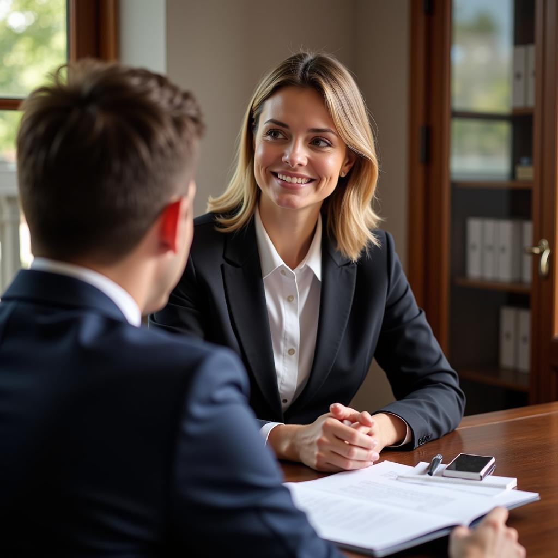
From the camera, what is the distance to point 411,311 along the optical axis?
1.95 m

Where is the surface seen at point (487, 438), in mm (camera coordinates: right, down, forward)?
(433, 330, 1610)

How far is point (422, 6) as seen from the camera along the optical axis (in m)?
3.26

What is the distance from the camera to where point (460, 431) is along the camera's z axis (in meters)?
1.68

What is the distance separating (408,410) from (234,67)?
1935 millimetres

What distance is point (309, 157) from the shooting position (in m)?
1.89

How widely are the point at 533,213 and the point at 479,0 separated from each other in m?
0.90

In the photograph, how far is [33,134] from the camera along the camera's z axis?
85 centimetres

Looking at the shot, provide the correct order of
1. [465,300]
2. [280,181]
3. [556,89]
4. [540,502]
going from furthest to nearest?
[465,300], [556,89], [280,181], [540,502]

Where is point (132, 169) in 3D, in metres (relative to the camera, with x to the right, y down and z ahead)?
(-0.16, -0.12, 0.83)

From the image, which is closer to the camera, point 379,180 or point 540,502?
point 540,502

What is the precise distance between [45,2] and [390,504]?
2569mm

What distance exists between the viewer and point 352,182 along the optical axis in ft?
6.68

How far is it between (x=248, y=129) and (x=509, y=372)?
1.77 meters

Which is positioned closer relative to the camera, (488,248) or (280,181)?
(280,181)

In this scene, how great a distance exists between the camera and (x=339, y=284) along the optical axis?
1.91 meters

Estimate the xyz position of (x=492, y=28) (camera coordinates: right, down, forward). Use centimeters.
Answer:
(86, -101, 312)

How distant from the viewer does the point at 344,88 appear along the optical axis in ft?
6.20

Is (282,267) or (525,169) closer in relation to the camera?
(282,267)

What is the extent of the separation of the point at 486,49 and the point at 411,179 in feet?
1.99

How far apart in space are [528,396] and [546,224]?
686mm

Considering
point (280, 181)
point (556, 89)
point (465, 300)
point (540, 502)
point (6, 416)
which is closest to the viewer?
point (6, 416)

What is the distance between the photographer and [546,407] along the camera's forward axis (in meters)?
1.89
